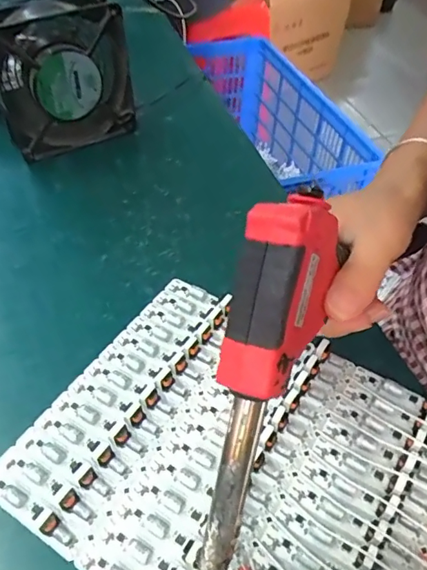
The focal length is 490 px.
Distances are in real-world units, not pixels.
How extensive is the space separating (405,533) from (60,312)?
26.7 centimetres

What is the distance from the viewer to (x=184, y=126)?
0.540 m

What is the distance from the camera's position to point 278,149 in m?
1.353

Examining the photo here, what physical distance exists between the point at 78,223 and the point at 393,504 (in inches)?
12.84

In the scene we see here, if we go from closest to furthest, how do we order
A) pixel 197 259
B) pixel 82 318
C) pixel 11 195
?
1. pixel 82 318
2. pixel 197 259
3. pixel 11 195

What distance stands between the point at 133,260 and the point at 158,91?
0.239m

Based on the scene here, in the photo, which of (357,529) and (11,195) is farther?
(11,195)

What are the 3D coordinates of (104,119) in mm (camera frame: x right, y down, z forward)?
(-109, -163, 503)

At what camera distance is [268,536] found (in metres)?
0.256

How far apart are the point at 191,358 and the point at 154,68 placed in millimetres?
372

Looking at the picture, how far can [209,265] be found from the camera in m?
0.401

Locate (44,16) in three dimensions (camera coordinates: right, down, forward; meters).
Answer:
(-0.139, -0.221, 0.425)

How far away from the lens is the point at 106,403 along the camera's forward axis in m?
0.307

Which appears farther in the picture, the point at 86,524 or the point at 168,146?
the point at 168,146

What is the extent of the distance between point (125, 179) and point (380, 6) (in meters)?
2.294

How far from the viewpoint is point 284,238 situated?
0.666 ft

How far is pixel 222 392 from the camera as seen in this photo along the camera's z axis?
315 millimetres

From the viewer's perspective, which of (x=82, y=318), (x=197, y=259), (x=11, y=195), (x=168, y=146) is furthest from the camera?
(x=168, y=146)

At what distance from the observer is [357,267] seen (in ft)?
0.793

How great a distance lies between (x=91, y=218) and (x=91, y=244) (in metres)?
0.034

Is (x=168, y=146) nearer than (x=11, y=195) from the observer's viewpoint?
No

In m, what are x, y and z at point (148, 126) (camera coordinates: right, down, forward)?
(-0.067, -0.164, 0.526)

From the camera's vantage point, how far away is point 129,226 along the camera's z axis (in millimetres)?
429
